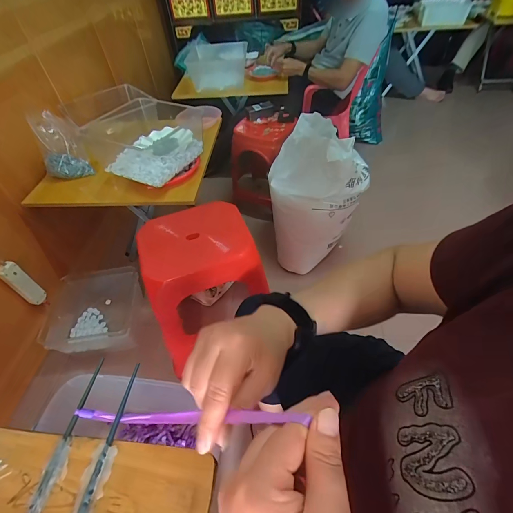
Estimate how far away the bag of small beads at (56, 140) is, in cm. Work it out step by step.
Opposite edges: (47, 110), (73, 179)
True size ≈ 25.4 cm
Size in pixels = √((73 - 47)² + (179 - 110)²) = 74 px
Focal length ≈ 300 px
Depth = focal length · true size / size in pixels = 300 · 25.4 / 74 = 103.0 cm
